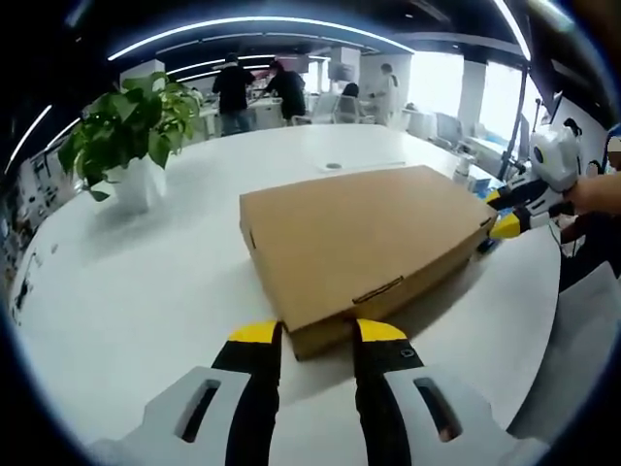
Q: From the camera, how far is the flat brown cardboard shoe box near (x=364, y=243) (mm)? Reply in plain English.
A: The flat brown cardboard shoe box near (x=364, y=243) has a depth from the camera of 146 millimetres.
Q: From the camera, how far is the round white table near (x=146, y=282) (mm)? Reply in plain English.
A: The round white table near (x=146, y=282) has a depth from the camera of 207 millimetres.
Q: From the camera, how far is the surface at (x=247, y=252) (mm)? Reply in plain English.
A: The surface at (x=247, y=252) has a depth from the camera of 264 millimetres.
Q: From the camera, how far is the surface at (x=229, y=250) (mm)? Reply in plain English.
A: The surface at (x=229, y=250) has a depth from the camera of 266 millimetres.
